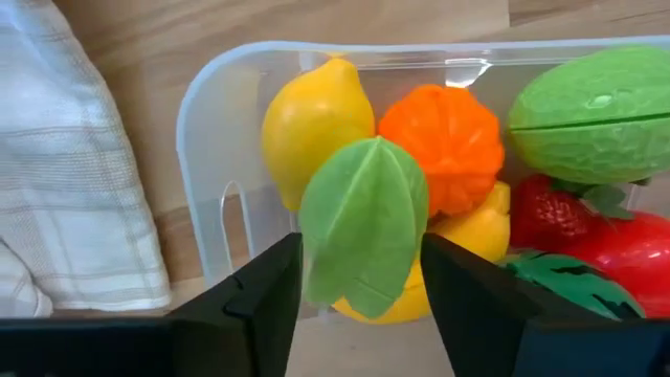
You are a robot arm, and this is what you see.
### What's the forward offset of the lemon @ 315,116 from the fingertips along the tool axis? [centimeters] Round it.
Around 2 centimeters forward.

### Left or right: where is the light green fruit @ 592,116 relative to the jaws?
Should be right.

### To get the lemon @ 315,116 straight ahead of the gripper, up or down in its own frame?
You'd move up.

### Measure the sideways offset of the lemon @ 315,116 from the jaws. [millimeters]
About 18 millimeters to the left.

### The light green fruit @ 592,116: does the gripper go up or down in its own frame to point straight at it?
It's up.

